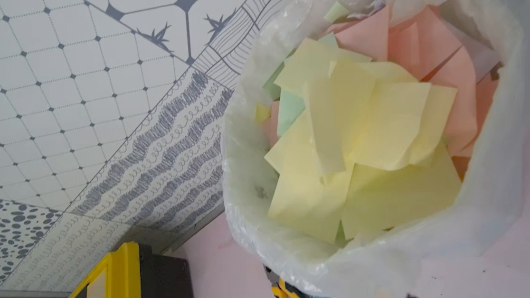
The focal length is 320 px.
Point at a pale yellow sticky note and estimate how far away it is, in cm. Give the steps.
Location: (389, 126)
Opposite edges: (365, 116), (419, 130)
Size in pixels = √((419 − 365)² + (130 − 116)²) = 56 px
True size ≈ 3.2 cm
Distance = focal length × true size / size in pixels = 320 × 3.2 / 56 = 18.3 cm
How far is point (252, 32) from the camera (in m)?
0.443
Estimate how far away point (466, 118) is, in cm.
19.0
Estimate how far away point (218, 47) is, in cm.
44.7
